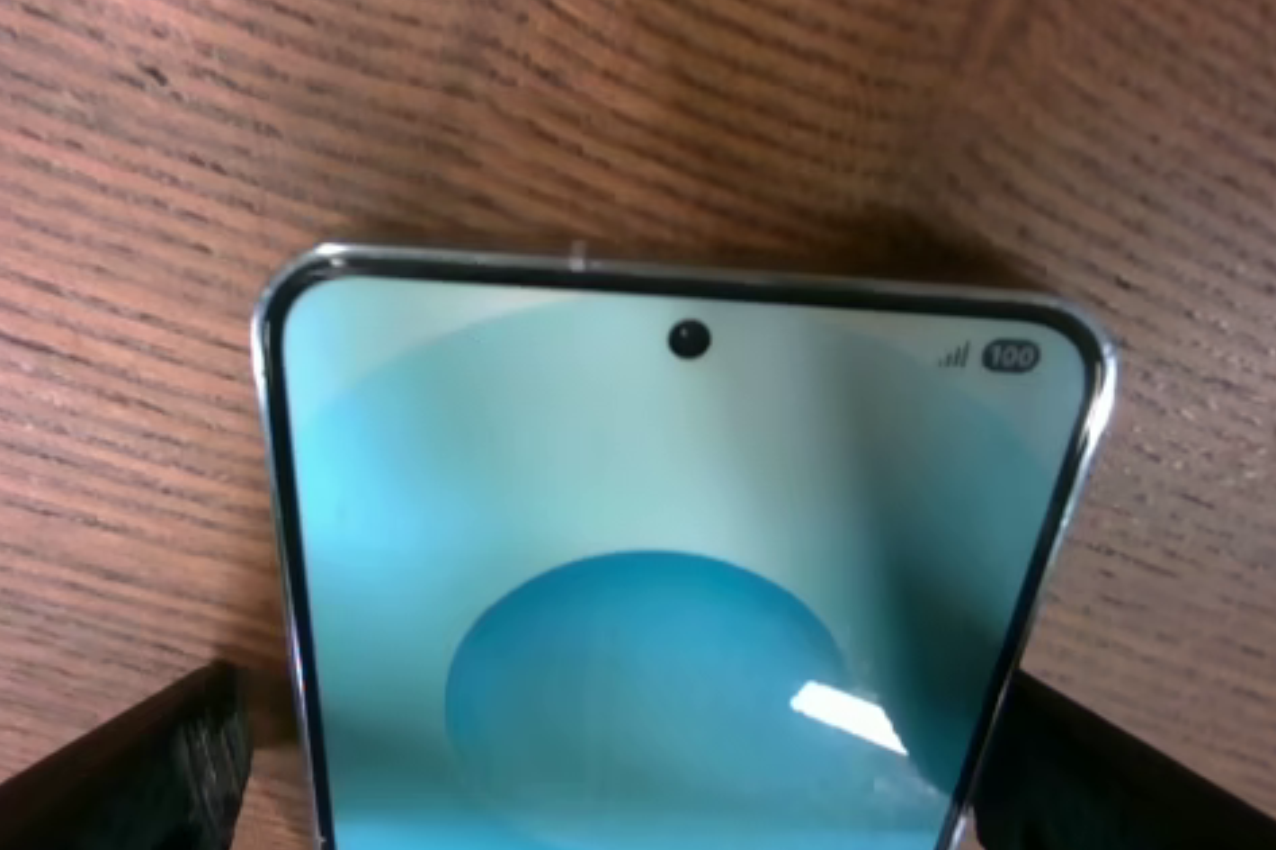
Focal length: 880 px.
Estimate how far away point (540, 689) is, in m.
0.08
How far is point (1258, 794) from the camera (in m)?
0.10
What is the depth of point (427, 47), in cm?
6.9
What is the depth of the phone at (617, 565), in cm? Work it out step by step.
Actual span ~ 6.7 cm
Opposite edges: (281, 565), (1048, 565)
Span in the image = 1048 - 281 = 767 px
Distance from the camera = focal length * actual span / span in the image = 880 * 6.7 / 767 = 7.7 cm
